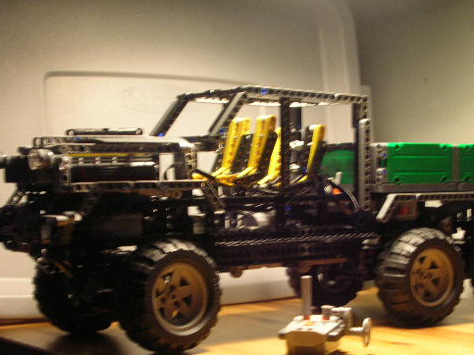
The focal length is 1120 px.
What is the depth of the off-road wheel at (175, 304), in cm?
92.9
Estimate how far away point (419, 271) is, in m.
1.073
